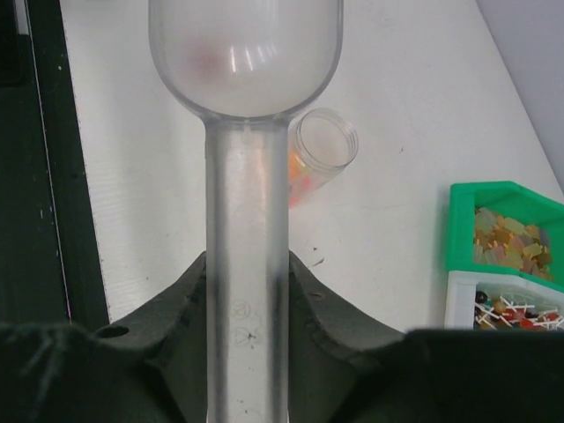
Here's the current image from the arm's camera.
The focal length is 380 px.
Q1. What's the z-distance of the spot at <422, 281> from the camera? (in meters)
A1. 0.493 m

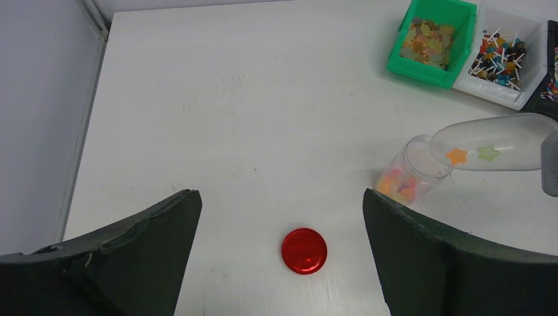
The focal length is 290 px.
Q2. What's the z-distance of the spot at <368, 134> from the camera? (in meters)
A2. 0.505 m

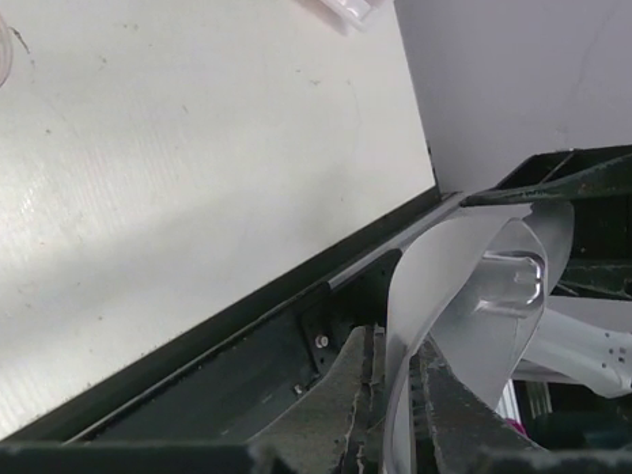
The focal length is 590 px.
Q3. What's the z-distance of the spot at <562, 198> from the camera? (in meters)
A3. 0.271 m

